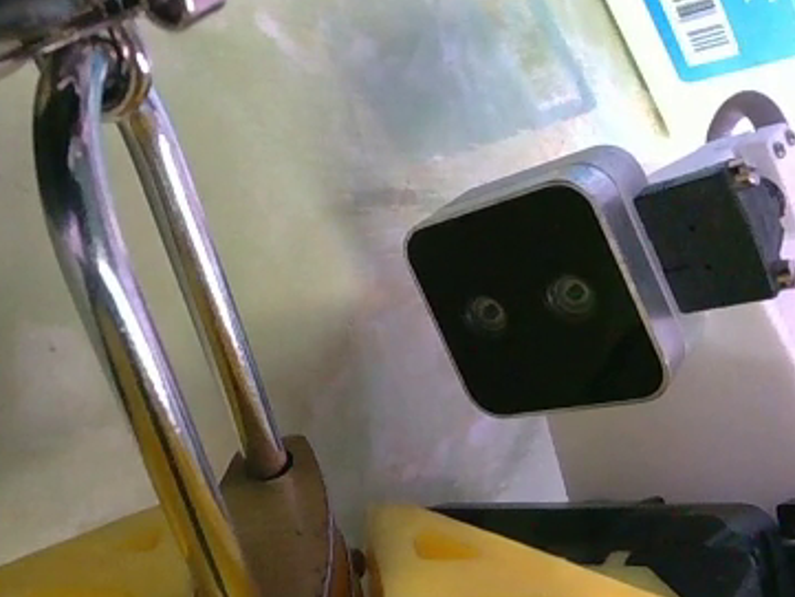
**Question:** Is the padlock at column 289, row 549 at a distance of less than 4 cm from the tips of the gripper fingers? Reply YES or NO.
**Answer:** YES

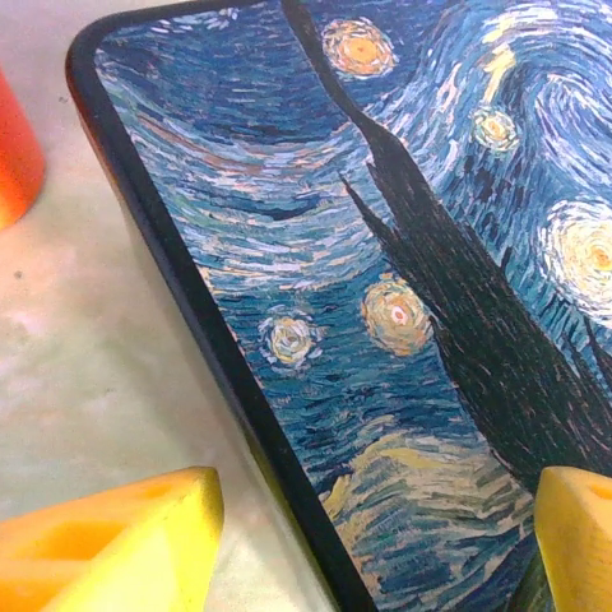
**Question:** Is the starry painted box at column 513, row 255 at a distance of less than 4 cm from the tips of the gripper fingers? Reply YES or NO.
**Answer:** NO

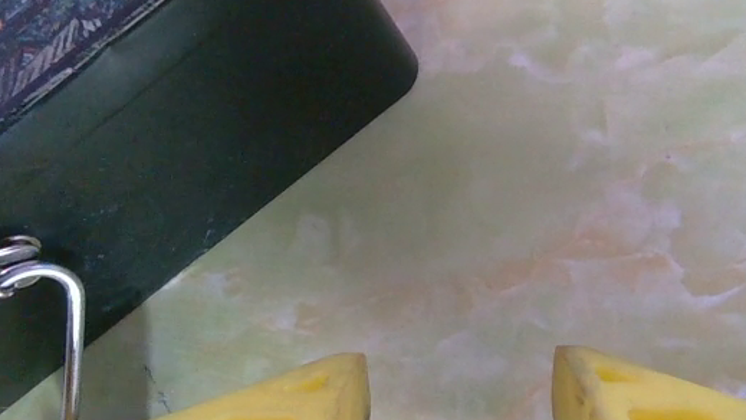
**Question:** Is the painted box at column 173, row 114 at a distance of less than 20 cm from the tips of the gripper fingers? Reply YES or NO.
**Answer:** YES

